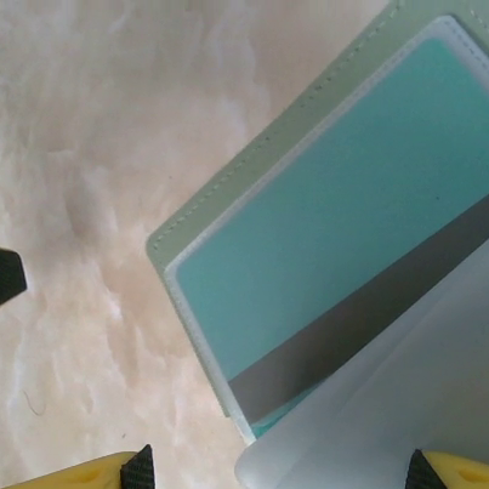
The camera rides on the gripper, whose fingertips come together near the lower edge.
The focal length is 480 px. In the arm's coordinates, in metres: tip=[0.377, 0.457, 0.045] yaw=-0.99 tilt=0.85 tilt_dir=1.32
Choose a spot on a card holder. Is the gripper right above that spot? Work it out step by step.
Card holder: at (254, 170)
Where the gripper would land: (313, 466)
Gap right in the image ~ -0.015 m
Gap up in the image ~ 0.071 m
Image right, in the arm's axes = (cos(yaw), sin(yaw)) = (cos(-0.99), sin(-0.99)) = (0.549, -0.836)
Image up, in the arm's axes = (-sin(yaw), cos(yaw)) = (0.836, 0.549)
Move = gap right * image right + gap up * image up = -0.015 * (0.549, -0.836) + 0.071 * (0.836, 0.549) = (0.051, 0.052) m
New position = tip + move = (0.377, 0.457) + (0.051, 0.052) = (0.428, 0.509) m
Length of the move = sqrt(0.051**2 + 0.052**2) = 0.073 m
Lined up (within 0.02 m)? 0.073 >= 0.02, so no
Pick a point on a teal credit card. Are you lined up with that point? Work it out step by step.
Teal credit card: at (350, 231)
Where the gripper would land: (313, 466)
Gap right in the image ~ 0.010 m
Gap up in the image ~ 0.051 m
Image right, in the arm's axes = (cos(yaw), sin(yaw)) = (cos(-0.99), sin(-0.99)) = (0.549, -0.836)
Image up, in the arm's axes = (-sin(yaw), cos(yaw)) = (0.836, 0.549)
Move = gap right * image right + gap up * image up = 0.010 * (0.549, -0.836) + 0.051 * (0.836, 0.549) = (0.048, 0.020) m
New position = tip + move = (0.377, 0.457) + (0.048, 0.020) = (0.425, 0.477) m
Length of the move = sqrt(0.048**2 + 0.020**2) = 0.052 m
Lined up (within 0.02 m)? 0.052 >= 0.02, so no
